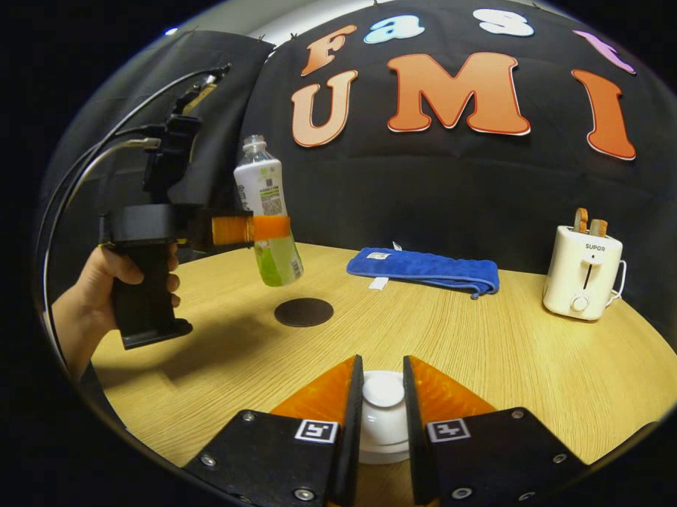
[INFO] nearer to lens (the spot at (443, 217) / the spot at (482, 188)): spot at (482, 188)
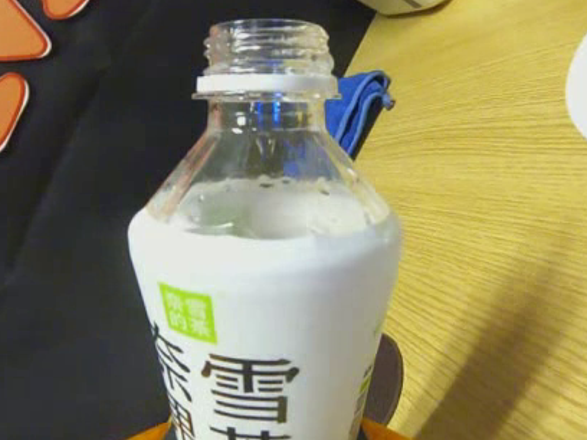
[INFO] nearer to lens (the spot at (268, 156) / the spot at (10, 79)): spot at (268, 156)
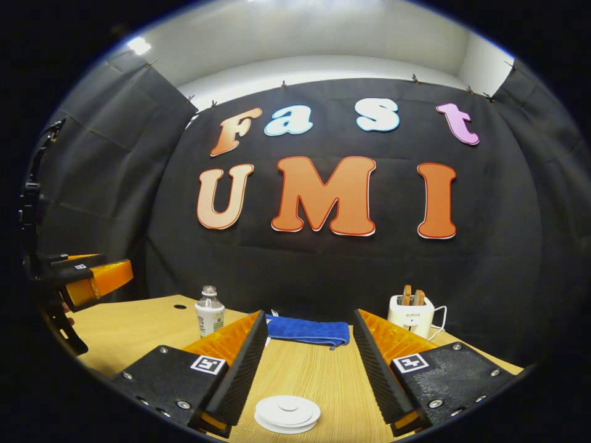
[INFO] nearer to lens (the spot at (303, 289) / the spot at (328, 353)): spot at (328, 353)
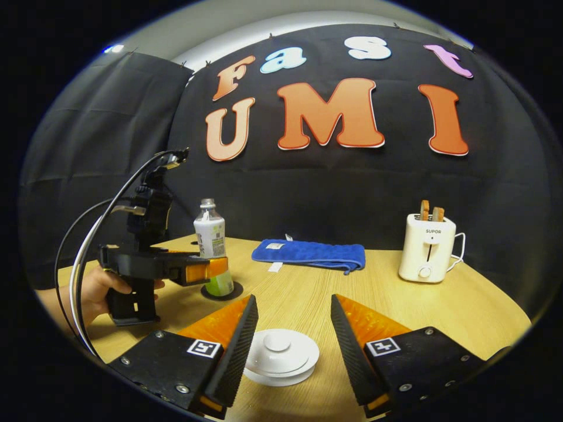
[INFO] nearer to lens (the spot at (420, 323) / the spot at (400, 215)): spot at (420, 323)
